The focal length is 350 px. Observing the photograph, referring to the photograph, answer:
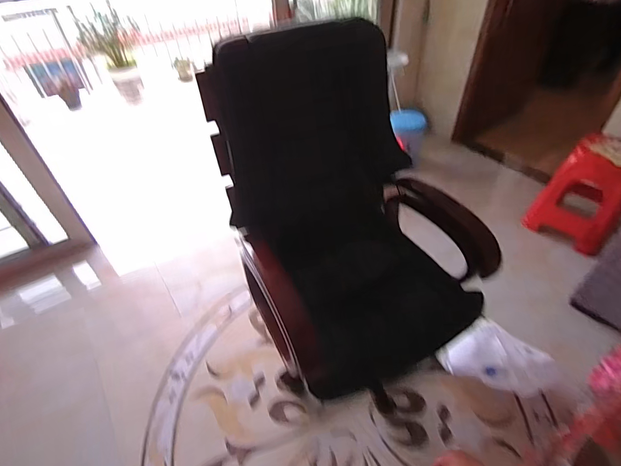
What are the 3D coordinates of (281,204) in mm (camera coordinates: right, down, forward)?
(-110, -106, 1278)

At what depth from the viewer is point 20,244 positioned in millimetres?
1780

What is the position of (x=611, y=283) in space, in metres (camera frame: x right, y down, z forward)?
(1.295, 0.216, 1.505)

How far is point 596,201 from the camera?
5.945 ft

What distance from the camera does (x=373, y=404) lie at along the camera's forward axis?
4.305 feet

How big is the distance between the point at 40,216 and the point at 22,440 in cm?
105.7

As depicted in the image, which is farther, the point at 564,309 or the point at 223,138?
the point at 564,309

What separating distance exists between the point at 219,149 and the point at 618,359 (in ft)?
5.215

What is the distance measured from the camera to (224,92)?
1.010m

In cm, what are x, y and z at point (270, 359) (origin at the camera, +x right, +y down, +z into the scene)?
(-17.3, 54.0, 147.0)

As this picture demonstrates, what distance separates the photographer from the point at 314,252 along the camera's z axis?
1369 millimetres

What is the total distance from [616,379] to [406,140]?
1.714 meters

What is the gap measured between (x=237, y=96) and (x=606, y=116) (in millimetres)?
2255

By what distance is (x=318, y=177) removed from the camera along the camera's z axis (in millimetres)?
1300

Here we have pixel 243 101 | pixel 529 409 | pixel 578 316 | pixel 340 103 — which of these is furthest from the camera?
pixel 578 316

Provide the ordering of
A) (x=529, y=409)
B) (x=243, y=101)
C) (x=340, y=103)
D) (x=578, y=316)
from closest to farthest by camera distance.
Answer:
(x=243, y=101) < (x=340, y=103) < (x=529, y=409) < (x=578, y=316)

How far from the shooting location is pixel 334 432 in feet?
4.133

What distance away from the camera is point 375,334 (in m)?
1.408

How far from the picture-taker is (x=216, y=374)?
4.718ft

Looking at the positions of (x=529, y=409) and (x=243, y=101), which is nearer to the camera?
(x=243, y=101)

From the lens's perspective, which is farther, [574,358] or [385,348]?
[574,358]

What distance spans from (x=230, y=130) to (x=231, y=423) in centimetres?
106.2

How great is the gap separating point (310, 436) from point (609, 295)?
140.9cm
